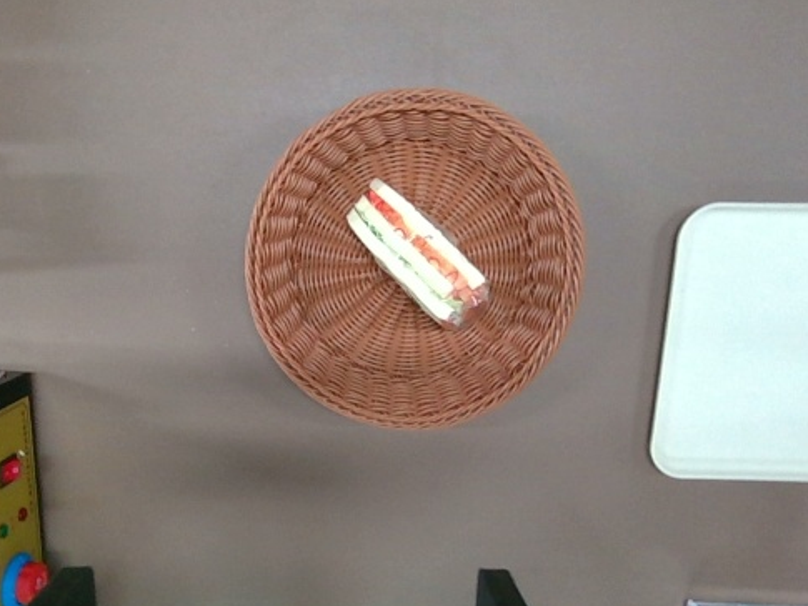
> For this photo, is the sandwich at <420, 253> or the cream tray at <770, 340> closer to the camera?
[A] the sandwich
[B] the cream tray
A
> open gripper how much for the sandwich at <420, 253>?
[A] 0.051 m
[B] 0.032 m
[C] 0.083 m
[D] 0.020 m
A
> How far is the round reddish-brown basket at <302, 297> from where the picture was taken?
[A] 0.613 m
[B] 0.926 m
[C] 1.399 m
A
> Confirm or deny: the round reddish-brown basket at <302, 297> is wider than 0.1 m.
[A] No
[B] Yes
B
